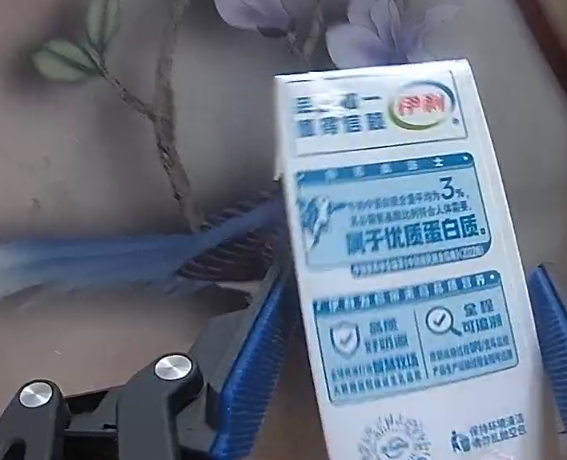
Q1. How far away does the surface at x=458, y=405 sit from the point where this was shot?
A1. ~3.8 inches

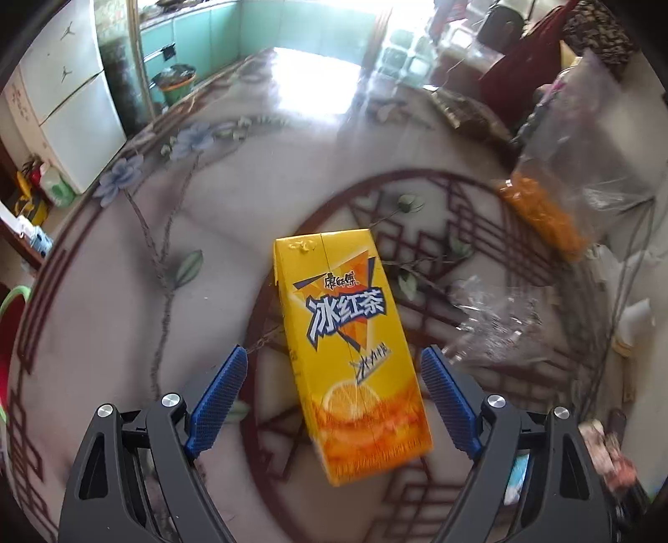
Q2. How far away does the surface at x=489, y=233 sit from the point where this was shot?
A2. ~9.0 inches

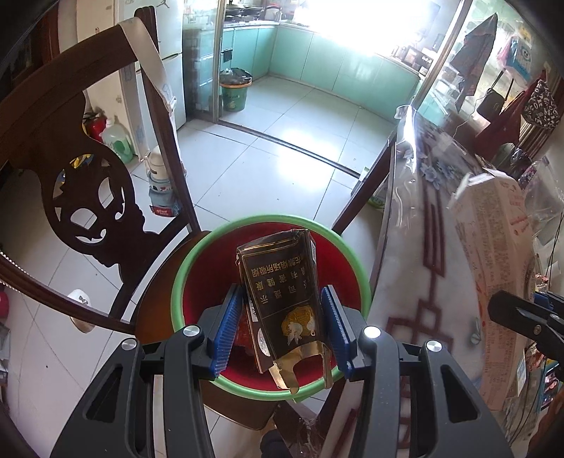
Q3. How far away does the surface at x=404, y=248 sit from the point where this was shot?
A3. ~9.4 inches

